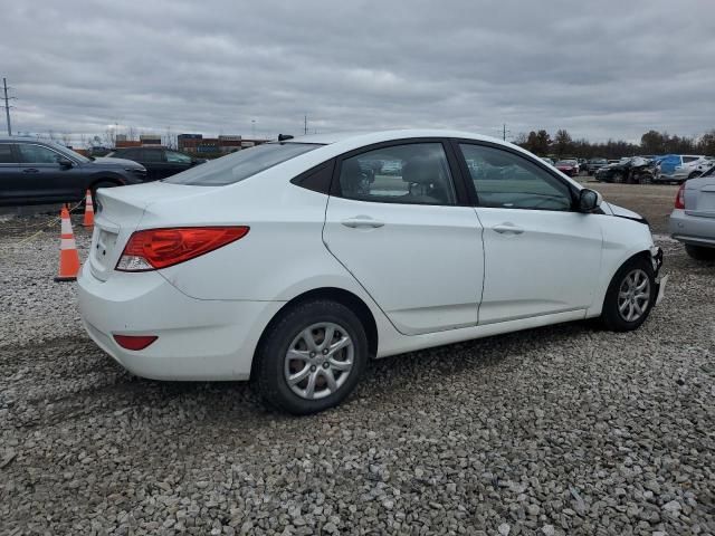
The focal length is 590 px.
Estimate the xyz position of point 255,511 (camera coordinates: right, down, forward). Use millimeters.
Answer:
(-425, 1015, 2443)

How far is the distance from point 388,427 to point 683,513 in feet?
4.58

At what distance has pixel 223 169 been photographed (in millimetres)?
3654

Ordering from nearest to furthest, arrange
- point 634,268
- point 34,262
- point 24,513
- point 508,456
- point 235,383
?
point 24,513
point 508,456
point 235,383
point 634,268
point 34,262

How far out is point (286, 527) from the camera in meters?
2.35

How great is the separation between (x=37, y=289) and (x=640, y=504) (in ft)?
19.0

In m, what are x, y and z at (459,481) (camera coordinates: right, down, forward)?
(0.46, 0.97, 2.66)

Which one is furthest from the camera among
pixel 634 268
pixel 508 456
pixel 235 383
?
pixel 634 268

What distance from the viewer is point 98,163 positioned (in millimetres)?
11930

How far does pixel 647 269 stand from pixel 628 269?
0.91 ft

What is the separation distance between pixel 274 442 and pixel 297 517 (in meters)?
0.61

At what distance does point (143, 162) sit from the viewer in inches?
695

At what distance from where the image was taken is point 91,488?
258cm

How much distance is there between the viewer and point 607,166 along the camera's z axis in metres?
35.3

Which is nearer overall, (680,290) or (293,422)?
(293,422)

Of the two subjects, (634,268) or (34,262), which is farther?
(34,262)

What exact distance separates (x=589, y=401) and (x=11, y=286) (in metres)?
5.74

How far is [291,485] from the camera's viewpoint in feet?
8.62

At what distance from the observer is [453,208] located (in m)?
3.62

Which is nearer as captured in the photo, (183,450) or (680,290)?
(183,450)

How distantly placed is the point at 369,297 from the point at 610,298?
2306mm

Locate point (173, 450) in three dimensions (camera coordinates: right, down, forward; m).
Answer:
(-0.91, 0.91, 2.92)

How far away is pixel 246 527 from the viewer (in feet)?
7.72
